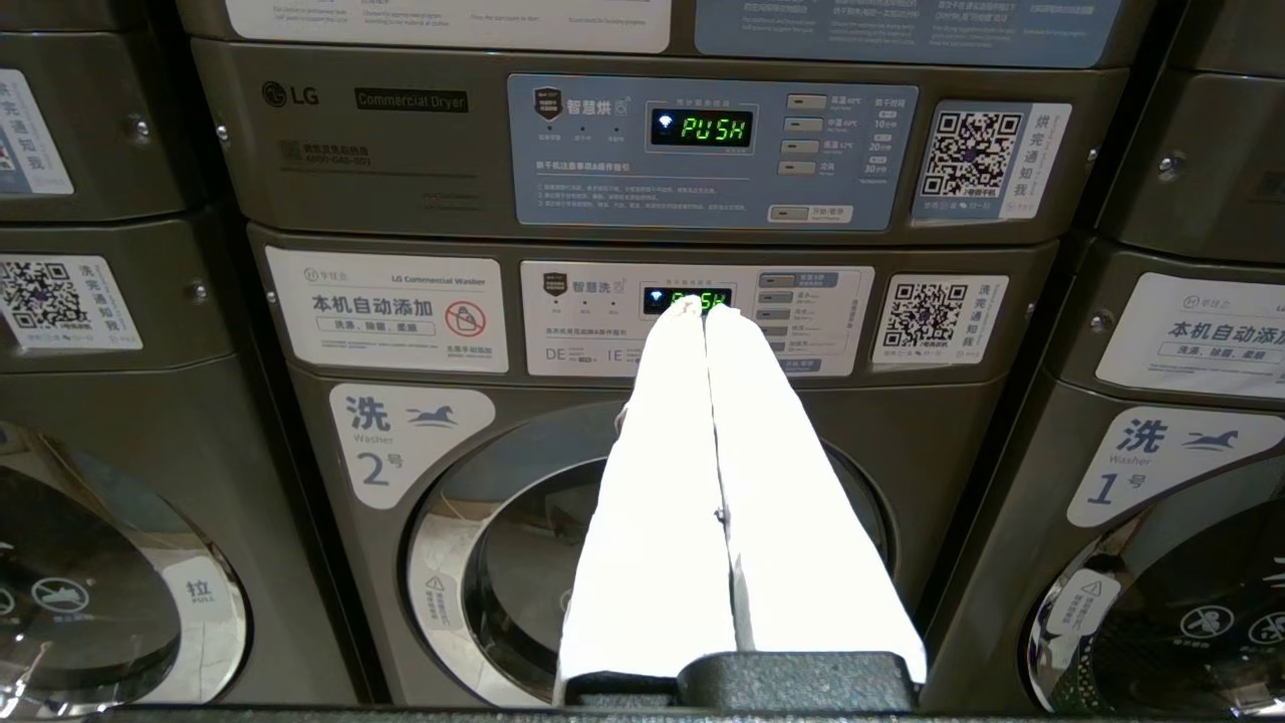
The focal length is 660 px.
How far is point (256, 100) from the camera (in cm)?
44.2
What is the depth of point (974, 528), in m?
0.72
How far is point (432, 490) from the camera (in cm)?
62.7
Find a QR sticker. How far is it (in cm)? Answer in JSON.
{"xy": [939, 307], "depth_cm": 54.5}
